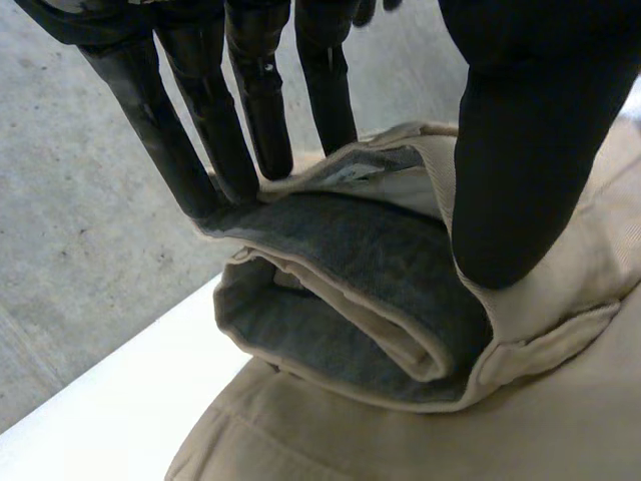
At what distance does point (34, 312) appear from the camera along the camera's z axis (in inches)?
20.22

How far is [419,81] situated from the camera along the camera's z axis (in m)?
1.068

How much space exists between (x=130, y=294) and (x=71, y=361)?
116 mm

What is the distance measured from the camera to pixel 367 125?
1059 mm

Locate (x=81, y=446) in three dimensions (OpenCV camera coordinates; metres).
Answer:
(-0.193, 0.164, 0.314)

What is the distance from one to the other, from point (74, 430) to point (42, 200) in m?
0.333

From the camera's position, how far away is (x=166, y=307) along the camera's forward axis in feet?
2.046

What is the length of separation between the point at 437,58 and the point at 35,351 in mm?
1094

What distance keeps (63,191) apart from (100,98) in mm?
160

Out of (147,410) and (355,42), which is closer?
(147,410)

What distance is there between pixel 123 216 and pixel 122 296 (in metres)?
0.121

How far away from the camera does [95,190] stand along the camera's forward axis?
1.907 ft

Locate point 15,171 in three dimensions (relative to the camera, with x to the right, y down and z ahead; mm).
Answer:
(-410, -96, 522)

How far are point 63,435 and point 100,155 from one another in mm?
401

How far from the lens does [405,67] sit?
104.8 centimetres

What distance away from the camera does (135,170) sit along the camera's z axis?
0.623 meters

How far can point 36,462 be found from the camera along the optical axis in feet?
1.084

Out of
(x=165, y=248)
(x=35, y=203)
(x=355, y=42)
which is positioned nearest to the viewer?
(x=35, y=203)

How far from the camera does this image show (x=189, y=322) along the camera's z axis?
0.494m

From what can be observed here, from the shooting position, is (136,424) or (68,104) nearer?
(136,424)

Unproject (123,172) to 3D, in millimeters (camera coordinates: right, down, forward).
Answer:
(-309, -111, 611)

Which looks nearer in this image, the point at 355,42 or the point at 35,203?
the point at 35,203

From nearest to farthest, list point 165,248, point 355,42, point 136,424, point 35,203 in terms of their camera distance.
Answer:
point 136,424, point 35,203, point 165,248, point 355,42
